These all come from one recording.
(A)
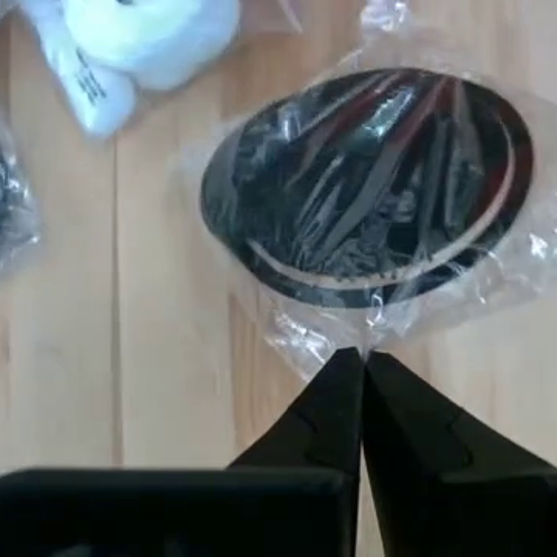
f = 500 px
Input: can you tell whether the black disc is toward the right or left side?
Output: Right.
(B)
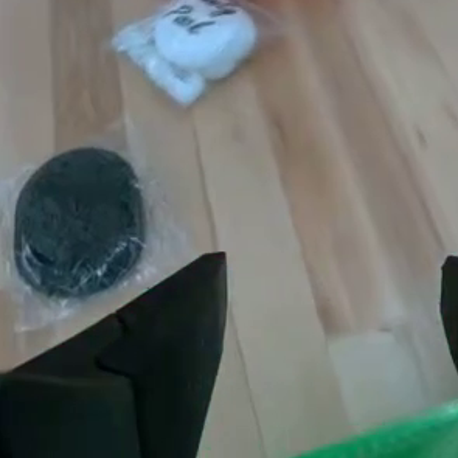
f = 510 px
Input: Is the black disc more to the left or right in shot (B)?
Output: Left.
